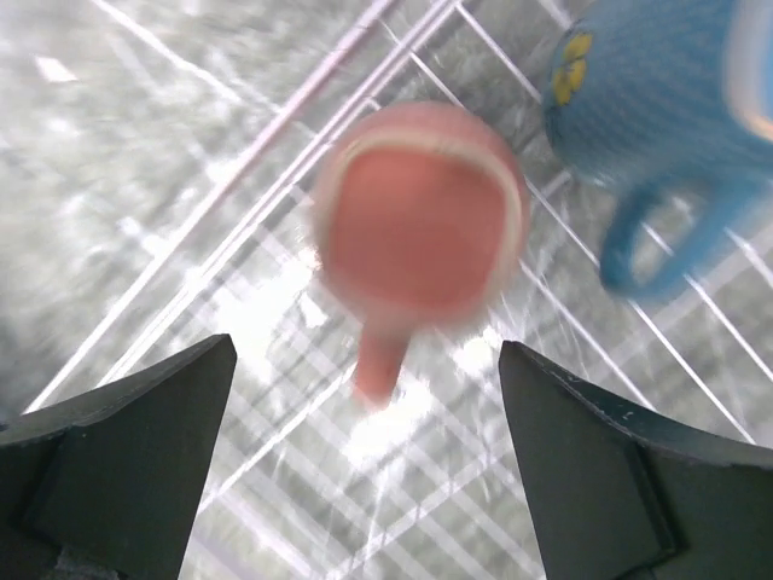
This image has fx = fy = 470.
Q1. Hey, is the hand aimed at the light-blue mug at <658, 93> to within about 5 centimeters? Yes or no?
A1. no

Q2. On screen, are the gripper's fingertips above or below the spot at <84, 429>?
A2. above

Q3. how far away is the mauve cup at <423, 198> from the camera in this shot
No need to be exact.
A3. about 11 centimeters

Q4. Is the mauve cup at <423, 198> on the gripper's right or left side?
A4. right

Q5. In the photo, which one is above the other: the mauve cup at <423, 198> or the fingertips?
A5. the mauve cup at <423, 198>

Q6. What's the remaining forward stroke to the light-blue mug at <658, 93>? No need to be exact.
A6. about 3 centimeters

